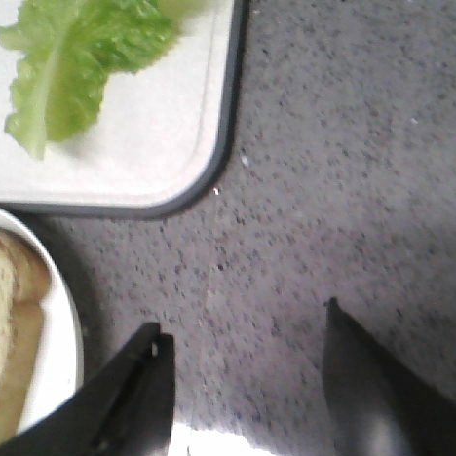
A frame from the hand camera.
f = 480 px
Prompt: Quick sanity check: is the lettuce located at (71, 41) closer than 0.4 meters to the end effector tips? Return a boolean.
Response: True

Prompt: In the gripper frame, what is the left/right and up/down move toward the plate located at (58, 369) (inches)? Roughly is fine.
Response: Go 3 inches left and 3 inches down.

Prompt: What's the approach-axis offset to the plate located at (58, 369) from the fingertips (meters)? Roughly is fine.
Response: Approximately 0.09 meters.

